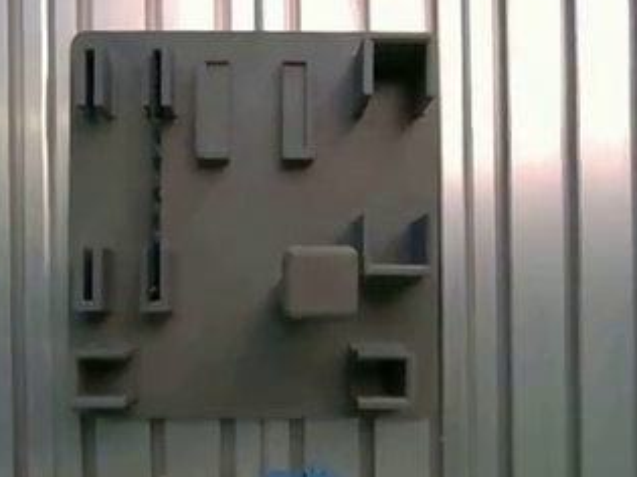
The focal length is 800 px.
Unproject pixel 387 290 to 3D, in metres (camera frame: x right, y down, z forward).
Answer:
(0.038, 0.030, 0.453)

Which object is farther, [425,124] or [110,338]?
[425,124]

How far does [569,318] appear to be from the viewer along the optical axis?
0.465m

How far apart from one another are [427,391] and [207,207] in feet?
0.528

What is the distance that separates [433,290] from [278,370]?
9.9 cm

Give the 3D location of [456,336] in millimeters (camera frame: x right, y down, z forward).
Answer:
(78, 56, 459)

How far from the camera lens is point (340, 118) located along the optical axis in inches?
17.95

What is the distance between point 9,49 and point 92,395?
205mm

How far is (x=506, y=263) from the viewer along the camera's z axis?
466 mm

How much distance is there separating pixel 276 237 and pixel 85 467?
17.0 centimetres

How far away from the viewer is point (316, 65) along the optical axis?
458 mm

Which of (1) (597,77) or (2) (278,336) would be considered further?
(1) (597,77)

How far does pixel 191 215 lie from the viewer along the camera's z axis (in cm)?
44.4

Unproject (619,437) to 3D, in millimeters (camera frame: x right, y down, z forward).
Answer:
(173, 114, 458)

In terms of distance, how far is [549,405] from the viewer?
0.458 meters

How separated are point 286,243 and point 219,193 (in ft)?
0.151

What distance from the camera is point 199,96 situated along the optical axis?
0.443 meters

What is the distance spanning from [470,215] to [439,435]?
12.7 cm

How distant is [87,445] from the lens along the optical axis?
0.440m

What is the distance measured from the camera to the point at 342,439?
44.7 centimetres
